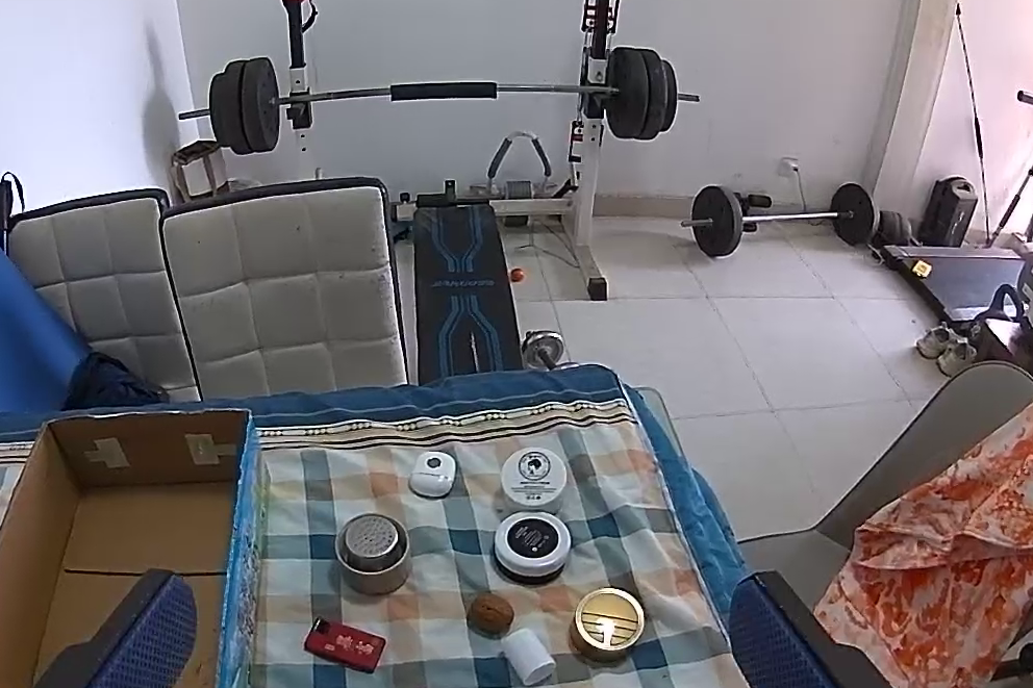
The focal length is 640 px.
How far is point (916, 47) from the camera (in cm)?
196.3
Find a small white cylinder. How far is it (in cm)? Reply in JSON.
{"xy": [531, 655], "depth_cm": 51.9}
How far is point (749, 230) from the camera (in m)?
2.597
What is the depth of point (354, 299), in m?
1.103
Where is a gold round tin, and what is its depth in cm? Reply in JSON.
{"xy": [608, 621], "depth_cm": 53.8}
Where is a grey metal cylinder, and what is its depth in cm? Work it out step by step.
Pixel: (372, 554)
Edges: (372, 513), (372, 594)
Apparent size = 594 - 513 = 81 px
True size ≈ 7.7 cm
Depth = focal length · true size / apparent size = 640 · 7.7 / 81 = 60.8 cm
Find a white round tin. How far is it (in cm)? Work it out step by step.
Pixel: (536, 473)
Edges: (501, 470), (566, 483)
Apparent size = √((566 - 501)² + (483 - 470)²) = 66 px
True size ≈ 6.8 cm
Depth = focal length · true size / apparent size = 640 · 6.8 / 66 = 65.9 cm
